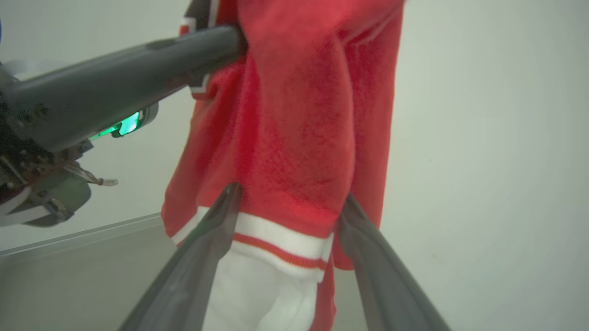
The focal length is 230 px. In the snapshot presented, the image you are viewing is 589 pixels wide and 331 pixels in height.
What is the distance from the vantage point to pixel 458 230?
47.2 cm

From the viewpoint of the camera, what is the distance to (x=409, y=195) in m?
0.559

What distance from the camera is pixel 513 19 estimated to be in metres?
0.334

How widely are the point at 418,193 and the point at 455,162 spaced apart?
10.9 centimetres

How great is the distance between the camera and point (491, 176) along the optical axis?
0.406 meters

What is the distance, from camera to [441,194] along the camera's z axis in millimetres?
491

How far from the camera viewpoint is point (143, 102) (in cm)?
7.8

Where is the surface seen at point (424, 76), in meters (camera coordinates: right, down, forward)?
(0.284, -0.230, 0.477)

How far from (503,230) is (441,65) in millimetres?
345

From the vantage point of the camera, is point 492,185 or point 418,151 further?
point 418,151

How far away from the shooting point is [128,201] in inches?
24.46

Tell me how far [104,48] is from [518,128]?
0.846 m

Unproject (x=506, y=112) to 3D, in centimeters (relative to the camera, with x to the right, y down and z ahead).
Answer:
(36.8, -12.0, 37.0)

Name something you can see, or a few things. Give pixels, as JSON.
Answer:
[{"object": "striped hem", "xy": [276, 243]}]

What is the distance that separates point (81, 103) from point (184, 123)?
61.9cm

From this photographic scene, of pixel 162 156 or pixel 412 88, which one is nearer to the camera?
pixel 412 88

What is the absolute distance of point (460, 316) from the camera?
492mm

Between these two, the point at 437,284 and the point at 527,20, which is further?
the point at 437,284
